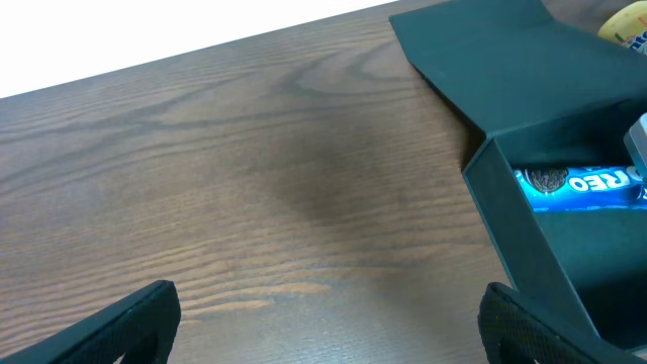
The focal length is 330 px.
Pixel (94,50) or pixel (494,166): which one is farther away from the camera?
pixel (94,50)
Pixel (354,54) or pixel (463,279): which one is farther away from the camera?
pixel (354,54)
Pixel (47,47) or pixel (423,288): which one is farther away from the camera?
pixel (47,47)
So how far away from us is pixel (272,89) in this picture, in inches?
16.6 inches
